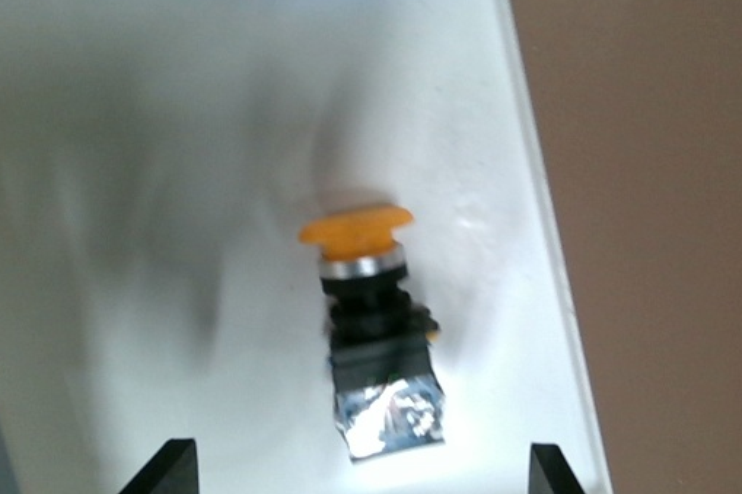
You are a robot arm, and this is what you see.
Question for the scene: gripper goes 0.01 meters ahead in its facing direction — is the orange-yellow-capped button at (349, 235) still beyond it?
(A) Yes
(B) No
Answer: (A) Yes
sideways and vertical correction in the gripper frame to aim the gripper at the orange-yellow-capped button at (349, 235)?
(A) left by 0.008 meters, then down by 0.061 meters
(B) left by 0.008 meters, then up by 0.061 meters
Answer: (B) left by 0.008 meters, then up by 0.061 meters
